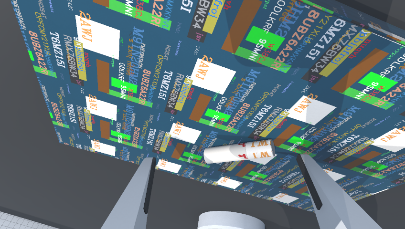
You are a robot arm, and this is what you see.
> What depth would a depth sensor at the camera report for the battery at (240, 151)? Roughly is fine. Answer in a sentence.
The depth of the battery at (240, 151) is 14 cm.
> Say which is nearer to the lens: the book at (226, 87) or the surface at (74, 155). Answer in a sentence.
Of the book at (226, 87) and the surface at (74, 155), the camera is closer to the book at (226, 87).
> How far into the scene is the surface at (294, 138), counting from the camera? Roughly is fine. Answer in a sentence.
Looking through the camera, the surface at (294, 138) is about 14 cm away.
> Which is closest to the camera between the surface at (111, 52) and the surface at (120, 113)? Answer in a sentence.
For the surface at (111, 52) versus the surface at (120, 113), closer to the camera is the surface at (111, 52).
